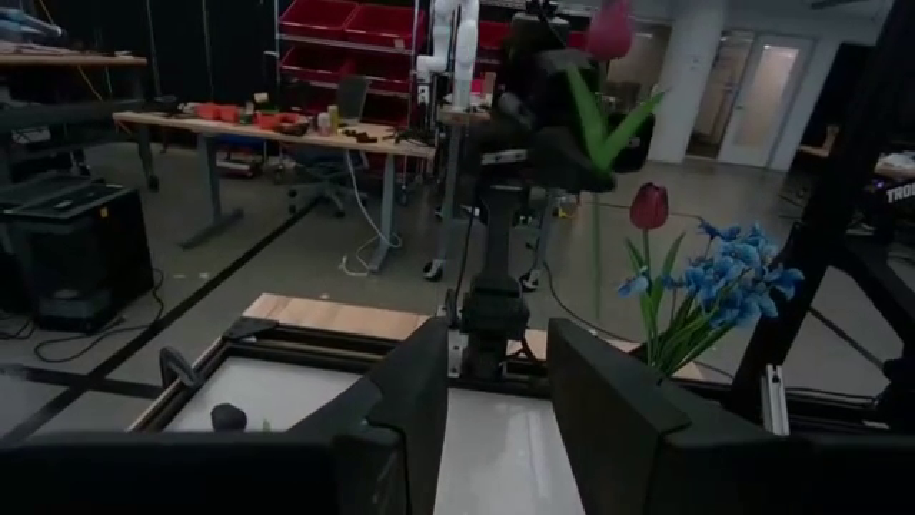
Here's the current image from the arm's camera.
### How far should the hand move laterally to line up with the red tulip seen at x=655, y=192 (meters)? Just the number. Positive means right.
+0.163

### How far in front of the tool tip does the red tulip seen at x=655, y=192 sit along the approach axis, ignoring sideways offset (meters)? Just the number.
0.313

